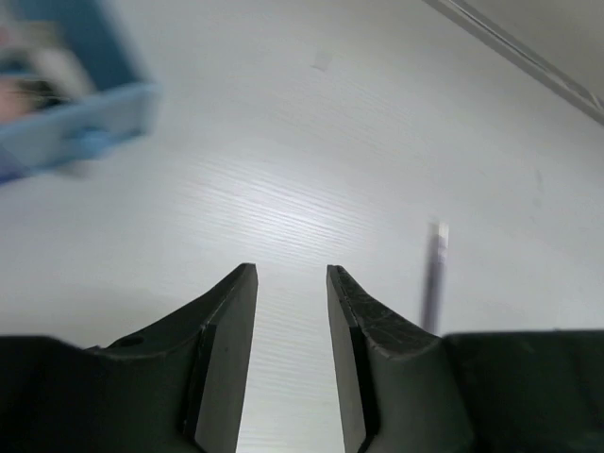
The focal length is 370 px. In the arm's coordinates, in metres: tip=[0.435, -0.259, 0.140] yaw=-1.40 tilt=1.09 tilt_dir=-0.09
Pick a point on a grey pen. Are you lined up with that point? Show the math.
Grey pen: at (439, 230)
Going straight down, the gripper lands at: (219, 277)
Error right in the picture ≈ 0.206 m
Error up in the picture ≈ 0.045 m
Picture right, in the arm's axes = (cos(yaw), sin(yaw)) = (cos(-1.40), sin(-1.40)) = (0.170, -0.985)
Picture up, in the arm's axes = (-sin(yaw), cos(yaw)) = (0.985, 0.170)
Move = error right · picture right + error up · picture up = 0.206 · (0.170, -0.985) + 0.045 · (0.985, 0.170) = (0.079, -0.195) m
New position = tip + move = (0.435, -0.259) + (0.079, -0.195) = (0.514, -0.454) m
Length of the move = √(0.079² + (-0.195)²) = 0.210 m
Lined up (within 0.02 m)? 0.210 ≥ 0.02, so no
